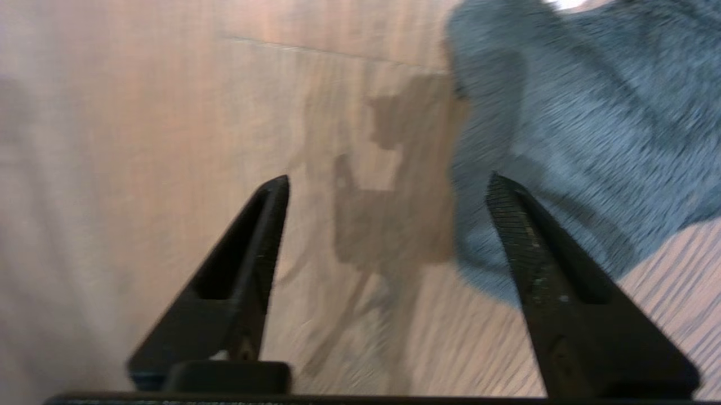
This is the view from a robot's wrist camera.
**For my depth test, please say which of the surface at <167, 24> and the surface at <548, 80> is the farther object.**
the surface at <167, 24>

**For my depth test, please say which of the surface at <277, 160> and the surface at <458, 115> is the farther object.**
the surface at <277, 160>

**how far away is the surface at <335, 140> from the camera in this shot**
216 mm

